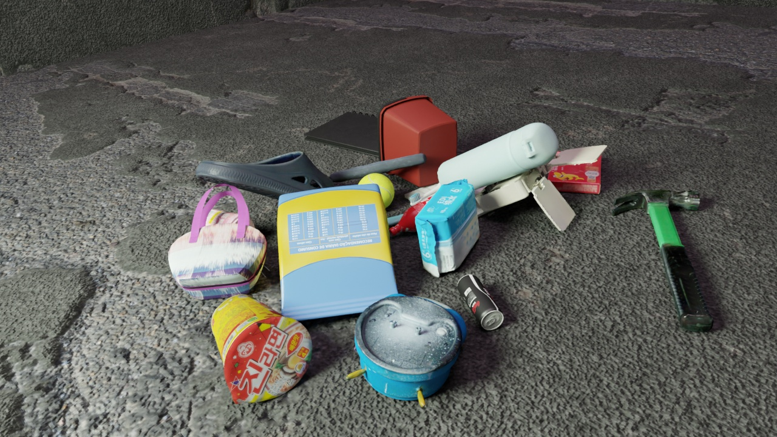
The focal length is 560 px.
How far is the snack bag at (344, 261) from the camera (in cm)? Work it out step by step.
Opposite edges: (334, 186), (334, 316)
Physical size ≈ 18.2 cm
Size in pixels = 316 − 186 = 130 px
Depth = focal length × physical size / size in pixels = 560 × 18.2 / 130 = 78.4 cm
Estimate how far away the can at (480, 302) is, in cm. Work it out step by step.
Opposite edges: (463, 276), (497, 328)
Physical size ≈ 8.0 cm
Size in pixels = √((497 − 463)² + (328 − 276)²) = 62 px
Depth = focal length × physical size / size in pixels = 560 × 8.0 / 62 = 72.3 cm
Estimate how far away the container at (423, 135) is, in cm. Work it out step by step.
Opposite edges: (419, 95), (419, 187)
Physical size ≈ 17.5 cm
Size in pixels = 187 − 95 = 92 px
Depth = focal length × physical size / size in pixels = 560 × 17.5 / 92 = 106.5 cm
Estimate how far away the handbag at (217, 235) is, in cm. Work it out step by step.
Opposite edges: (217, 184), (217, 298)
Physical size ≈ 16.4 cm
Size in pixels = 298 − 184 = 114 px
Depth = focal length × physical size / size in pixels = 560 × 16.4 / 114 = 80.6 cm
